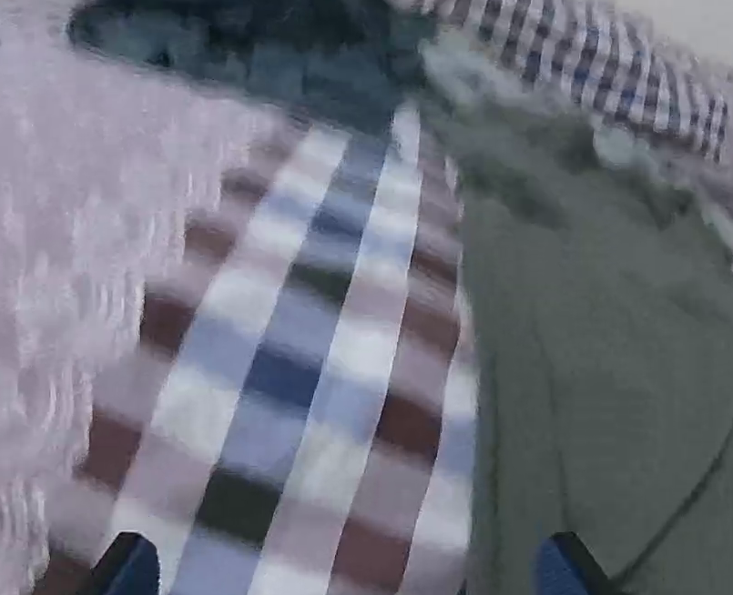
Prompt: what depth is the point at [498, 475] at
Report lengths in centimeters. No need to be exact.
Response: about 20 cm

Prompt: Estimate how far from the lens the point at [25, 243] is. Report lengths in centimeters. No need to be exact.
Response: about 19 cm

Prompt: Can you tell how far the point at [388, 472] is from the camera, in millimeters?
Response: about 186 mm

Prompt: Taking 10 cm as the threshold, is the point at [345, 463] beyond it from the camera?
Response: yes

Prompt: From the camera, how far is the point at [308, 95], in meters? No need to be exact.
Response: about 0.44 m

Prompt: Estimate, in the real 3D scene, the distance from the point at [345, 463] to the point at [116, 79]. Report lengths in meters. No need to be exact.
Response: about 0.28 m

